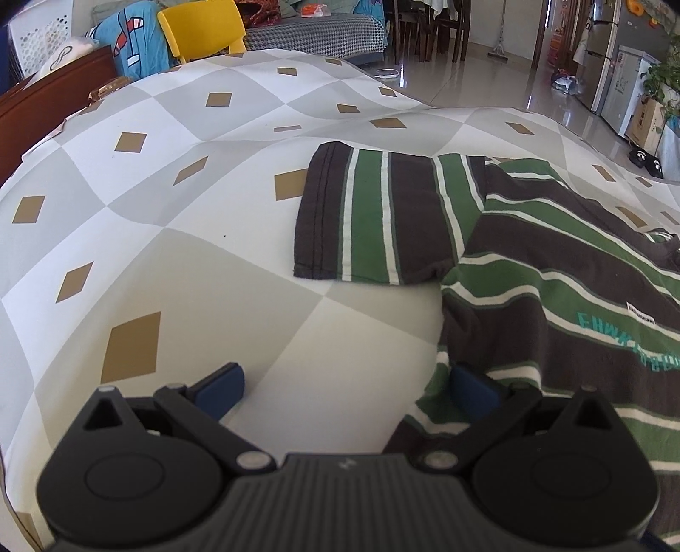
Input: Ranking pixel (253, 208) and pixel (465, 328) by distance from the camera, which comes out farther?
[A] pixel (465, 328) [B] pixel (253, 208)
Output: B
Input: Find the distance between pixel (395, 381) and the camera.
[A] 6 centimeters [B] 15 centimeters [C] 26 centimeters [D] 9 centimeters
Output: B
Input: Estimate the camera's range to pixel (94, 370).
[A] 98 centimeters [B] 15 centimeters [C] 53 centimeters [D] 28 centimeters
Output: B
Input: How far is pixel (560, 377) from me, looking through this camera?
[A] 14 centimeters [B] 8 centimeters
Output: A
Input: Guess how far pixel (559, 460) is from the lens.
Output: 5 centimeters.
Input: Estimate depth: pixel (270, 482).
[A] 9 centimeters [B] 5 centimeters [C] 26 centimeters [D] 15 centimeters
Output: B
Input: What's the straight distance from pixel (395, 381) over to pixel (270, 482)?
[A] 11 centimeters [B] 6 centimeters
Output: A
